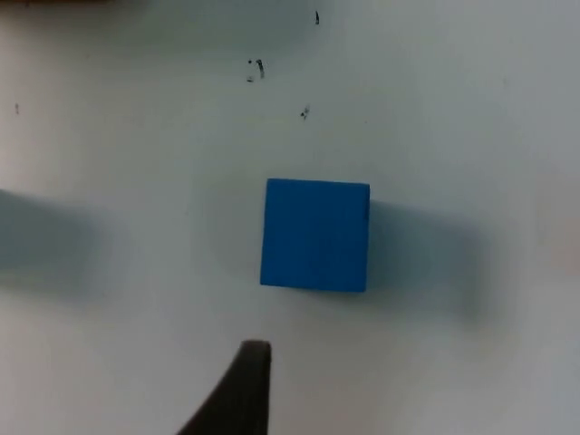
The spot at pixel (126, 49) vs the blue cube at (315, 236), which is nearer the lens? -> the blue cube at (315, 236)
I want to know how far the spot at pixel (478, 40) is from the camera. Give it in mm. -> around 308 millimetres
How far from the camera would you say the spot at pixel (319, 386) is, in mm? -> around 298 millimetres
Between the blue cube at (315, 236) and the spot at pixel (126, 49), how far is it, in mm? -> around 172 millimetres
